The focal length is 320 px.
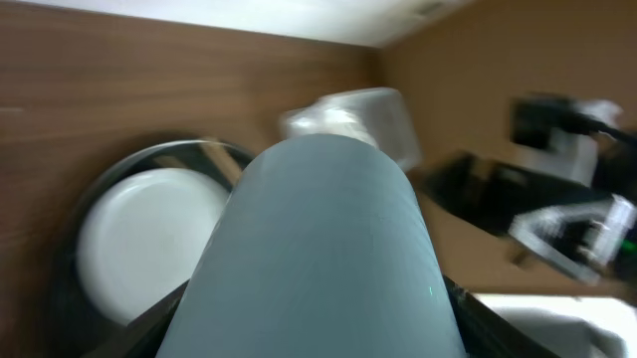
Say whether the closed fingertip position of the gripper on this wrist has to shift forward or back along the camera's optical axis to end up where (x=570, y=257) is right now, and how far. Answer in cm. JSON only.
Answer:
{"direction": "forward", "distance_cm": 12.7}

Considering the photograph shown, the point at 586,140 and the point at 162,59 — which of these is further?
the point at 162,59

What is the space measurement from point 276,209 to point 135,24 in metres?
0.474

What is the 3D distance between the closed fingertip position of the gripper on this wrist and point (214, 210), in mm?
383

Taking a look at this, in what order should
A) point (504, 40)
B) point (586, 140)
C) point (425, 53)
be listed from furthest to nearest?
point (425, 53)
point (504, 40)
point (586, 140)

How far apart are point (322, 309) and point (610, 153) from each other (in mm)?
317

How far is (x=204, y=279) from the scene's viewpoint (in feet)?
0.239

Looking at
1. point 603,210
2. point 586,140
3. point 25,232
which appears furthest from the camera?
point 25,232

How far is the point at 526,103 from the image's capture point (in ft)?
0.900

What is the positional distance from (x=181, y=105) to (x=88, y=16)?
5.67 inches

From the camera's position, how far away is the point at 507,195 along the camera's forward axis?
0.294m

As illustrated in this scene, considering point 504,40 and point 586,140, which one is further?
point 504,40

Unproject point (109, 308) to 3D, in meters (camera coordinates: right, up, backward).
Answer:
(-0.212, -0.131, -0.324)

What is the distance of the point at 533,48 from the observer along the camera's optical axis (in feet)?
2.579

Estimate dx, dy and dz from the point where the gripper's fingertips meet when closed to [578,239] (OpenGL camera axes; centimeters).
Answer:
(18.2, -0.8, -12.8)

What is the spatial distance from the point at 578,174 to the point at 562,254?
7.2cm

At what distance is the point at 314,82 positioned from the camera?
2.357 ft

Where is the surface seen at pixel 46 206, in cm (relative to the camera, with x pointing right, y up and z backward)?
(-27.3, -2.7, -32.0)

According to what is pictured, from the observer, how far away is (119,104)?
394 mm

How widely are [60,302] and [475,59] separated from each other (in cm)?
97.7

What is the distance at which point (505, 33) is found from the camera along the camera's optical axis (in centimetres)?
81.4

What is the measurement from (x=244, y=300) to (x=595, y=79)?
0.970 meters

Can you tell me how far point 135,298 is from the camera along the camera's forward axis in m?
0.356

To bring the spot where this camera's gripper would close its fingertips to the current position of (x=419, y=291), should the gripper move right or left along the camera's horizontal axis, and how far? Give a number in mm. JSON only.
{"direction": "right", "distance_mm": 23}

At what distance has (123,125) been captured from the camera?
0.393 m

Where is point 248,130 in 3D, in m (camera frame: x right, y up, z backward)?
(-0.119, 0.082, -0.544)

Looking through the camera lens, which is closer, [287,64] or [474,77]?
[287,64]
